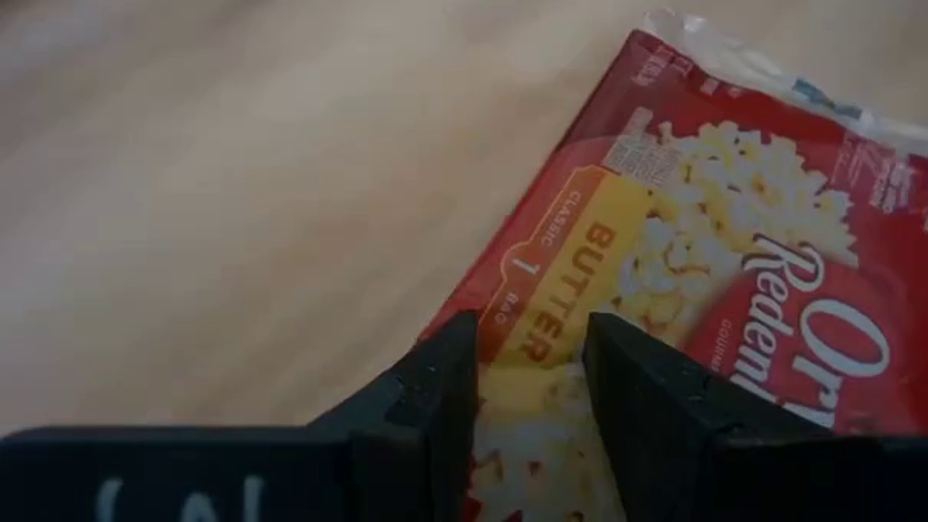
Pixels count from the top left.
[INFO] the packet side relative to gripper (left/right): Right
